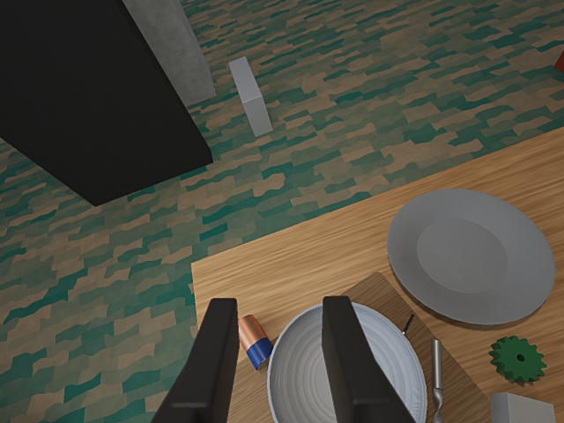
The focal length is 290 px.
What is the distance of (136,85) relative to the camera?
53.96 inches

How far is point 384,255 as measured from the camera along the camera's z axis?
42.9 centimetres

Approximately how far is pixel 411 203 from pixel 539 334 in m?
0.212

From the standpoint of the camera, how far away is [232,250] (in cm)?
48.8

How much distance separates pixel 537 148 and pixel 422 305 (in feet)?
1.068

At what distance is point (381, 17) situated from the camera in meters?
2.350

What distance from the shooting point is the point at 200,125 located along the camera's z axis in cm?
210.9

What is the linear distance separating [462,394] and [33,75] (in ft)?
5.622

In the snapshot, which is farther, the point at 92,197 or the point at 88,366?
the point at 92,197

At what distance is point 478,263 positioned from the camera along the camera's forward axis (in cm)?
39.1

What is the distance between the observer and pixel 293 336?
1.204 ft

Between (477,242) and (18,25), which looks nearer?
(477,242)

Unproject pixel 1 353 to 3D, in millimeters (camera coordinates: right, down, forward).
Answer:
(-1408, 714, 1475)

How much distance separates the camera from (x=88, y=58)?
1235 millimetres

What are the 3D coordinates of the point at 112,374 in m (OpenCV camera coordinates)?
(-0.750, 0.723, 1.299)

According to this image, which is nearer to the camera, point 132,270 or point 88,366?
point 88,366

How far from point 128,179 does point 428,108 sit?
6.051 ft
